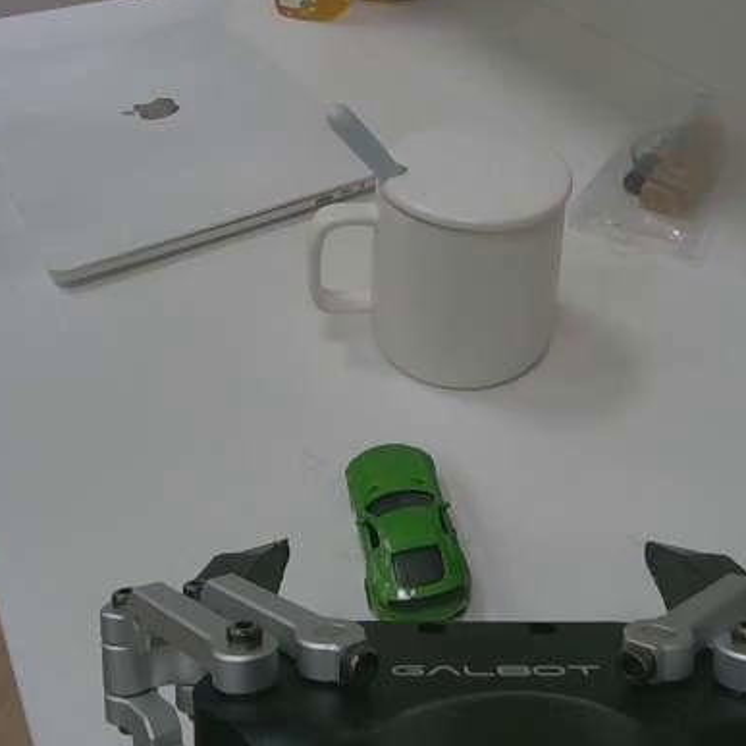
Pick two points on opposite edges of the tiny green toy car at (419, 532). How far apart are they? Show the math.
Real span ≈ 3.7 cm
Edge pixels: (359, 543), (454, 526)
Span in pixels = sqrt((454 - 359)^2 + (543 - 526)^2) = 97 px
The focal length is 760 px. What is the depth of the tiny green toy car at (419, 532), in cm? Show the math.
Depth = focal length * real span / span in pixels = 760 * 3.7 / 97 = 29.0 cm
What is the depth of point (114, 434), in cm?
34.1
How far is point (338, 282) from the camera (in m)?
0.420
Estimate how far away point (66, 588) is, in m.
0.287
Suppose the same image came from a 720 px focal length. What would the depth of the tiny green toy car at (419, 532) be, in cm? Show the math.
Depth = focal length * real span / span in pixels = 720 * 3.7 / 97 = 27.5 cm
